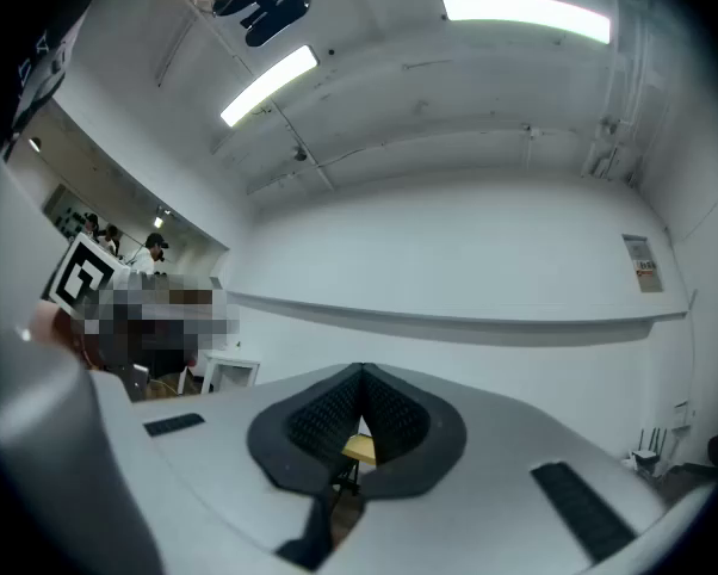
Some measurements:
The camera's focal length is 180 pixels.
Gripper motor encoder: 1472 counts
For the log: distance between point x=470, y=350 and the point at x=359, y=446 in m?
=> My estimate is 0.95 metres.
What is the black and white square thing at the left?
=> It is a printed marker with a bold black and white pattern.
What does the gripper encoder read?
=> The gripper motor encoder reads 1472 counts.
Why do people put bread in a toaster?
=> They do it to make the bread warm, brown and crisp.
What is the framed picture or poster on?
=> It is on the white wall at the right.
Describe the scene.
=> A wide, fisheye view shows a white-walled room with bright lights on the ceiling. A grey gripper with black fingers fills the lower part of the view. A few people are in the background on the left, and part of the image there is pixelated.
